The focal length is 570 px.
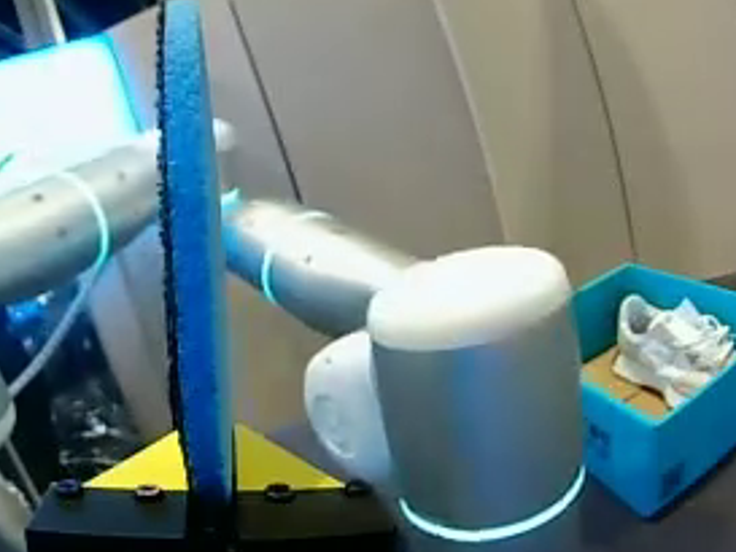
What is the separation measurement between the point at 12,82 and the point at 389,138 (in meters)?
1.311

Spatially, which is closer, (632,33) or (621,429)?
(621,429)

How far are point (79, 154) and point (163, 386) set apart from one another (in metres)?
1.002

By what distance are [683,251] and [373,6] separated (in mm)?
1743

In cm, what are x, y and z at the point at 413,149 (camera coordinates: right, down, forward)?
(17.1, -43.8, 196.9)

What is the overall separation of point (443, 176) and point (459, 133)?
6.42 inches

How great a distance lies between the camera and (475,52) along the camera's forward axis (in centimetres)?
188.6

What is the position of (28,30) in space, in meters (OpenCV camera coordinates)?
(-3.035, -2.271, 4.170)

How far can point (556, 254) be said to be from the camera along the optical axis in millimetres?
2193

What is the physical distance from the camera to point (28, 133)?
1.555 m

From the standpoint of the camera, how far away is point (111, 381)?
2205 millimetres

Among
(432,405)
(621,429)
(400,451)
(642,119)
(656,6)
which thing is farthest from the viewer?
(642,119)

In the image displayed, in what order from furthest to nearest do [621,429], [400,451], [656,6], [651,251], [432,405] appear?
[651,251] > [656,6] > [621,429] > [400,451] > [432,405]

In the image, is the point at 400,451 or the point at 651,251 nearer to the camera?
the point at 400,451

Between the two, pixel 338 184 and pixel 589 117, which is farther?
pixel 589 117

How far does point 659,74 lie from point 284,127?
5.261ft

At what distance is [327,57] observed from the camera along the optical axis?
187.0cm

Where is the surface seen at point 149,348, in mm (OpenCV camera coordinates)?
(-847, 300, 2109)

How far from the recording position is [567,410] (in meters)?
0.244

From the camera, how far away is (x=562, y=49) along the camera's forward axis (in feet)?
6.912

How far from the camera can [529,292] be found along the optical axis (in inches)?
8.92

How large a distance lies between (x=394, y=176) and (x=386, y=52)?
1.430ft

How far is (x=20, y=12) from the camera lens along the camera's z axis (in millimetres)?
4119
